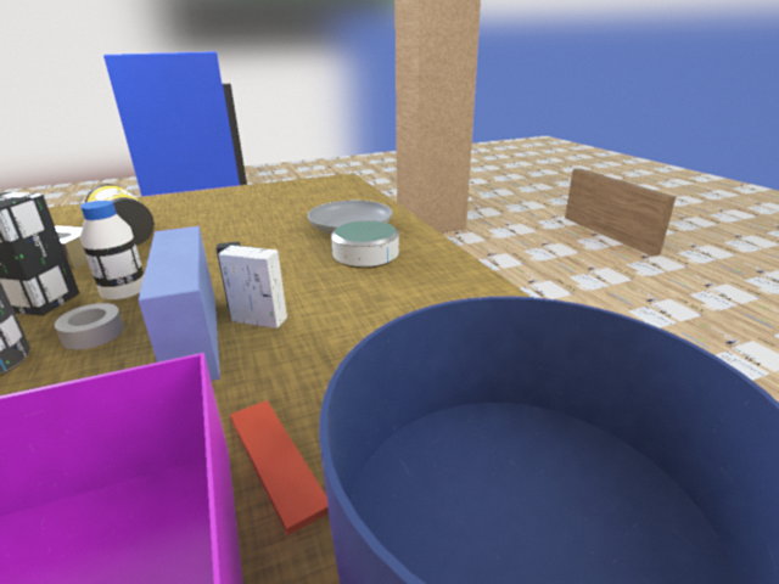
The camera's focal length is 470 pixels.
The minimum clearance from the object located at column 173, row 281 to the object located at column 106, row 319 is 45 millimeters.
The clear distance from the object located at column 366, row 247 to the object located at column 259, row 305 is 129 millimeters.
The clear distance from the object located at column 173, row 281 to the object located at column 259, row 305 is 15 millimeters.
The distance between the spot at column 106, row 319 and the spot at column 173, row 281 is 132 millimeters.
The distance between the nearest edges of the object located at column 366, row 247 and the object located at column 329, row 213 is 8 millimeters.
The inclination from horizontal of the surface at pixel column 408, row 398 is 89 deg.
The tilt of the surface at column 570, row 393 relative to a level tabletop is 89 deg.
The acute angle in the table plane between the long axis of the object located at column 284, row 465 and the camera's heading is 32 deg.
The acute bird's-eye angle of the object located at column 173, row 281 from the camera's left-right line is 70 deg.
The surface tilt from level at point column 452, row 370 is 89 deg.
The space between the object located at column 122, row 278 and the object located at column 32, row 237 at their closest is 21 millimeters.
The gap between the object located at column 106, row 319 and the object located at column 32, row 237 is 53 millimeters.
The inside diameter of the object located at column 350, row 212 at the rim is 122 millimeters.
